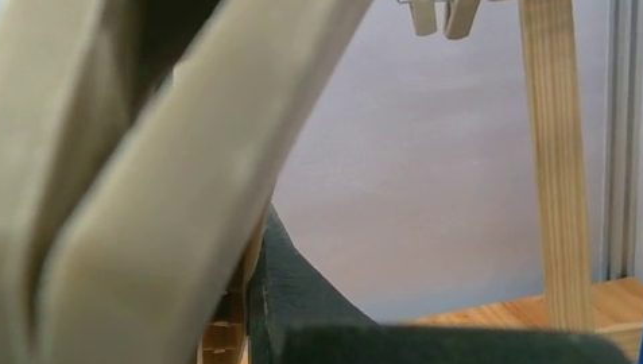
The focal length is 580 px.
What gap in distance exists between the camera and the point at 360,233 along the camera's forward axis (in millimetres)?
864

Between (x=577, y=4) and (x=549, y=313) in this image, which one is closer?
(x=549, y=313)

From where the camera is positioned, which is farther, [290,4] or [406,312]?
[406,312]

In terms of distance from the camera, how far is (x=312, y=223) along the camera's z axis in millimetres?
843

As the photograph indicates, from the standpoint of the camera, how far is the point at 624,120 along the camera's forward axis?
872 millimetres

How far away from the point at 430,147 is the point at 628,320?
347 millimetres

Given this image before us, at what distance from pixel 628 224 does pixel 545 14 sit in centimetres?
47.2

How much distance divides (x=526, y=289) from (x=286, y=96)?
964mm

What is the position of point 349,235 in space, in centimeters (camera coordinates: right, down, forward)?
(3.8, 7.6, 86.2)

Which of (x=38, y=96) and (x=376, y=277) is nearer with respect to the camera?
(x=38, y=96)

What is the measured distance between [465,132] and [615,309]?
0.323 m

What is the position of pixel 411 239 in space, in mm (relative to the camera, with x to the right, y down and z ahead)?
(129, 82, 883)

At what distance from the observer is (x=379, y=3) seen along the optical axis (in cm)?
76.1

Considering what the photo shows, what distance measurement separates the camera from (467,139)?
0.850m

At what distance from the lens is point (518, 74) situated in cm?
83.3

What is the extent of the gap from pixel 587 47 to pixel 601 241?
0.304 m

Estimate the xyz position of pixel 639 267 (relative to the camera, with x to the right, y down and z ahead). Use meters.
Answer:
(0.469, 0.125, 0.933)

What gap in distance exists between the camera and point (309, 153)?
0.809 meters

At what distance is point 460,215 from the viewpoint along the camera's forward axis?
88.6cm

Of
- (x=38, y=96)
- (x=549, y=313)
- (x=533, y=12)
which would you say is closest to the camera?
(x=38, y=96)

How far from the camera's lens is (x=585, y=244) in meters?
0.679

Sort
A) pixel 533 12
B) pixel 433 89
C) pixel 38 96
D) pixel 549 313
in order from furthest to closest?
pixel 433 89, pixel 549 313, pixel 533 12, pixel 38 96

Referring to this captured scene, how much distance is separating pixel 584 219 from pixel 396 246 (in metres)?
0.282
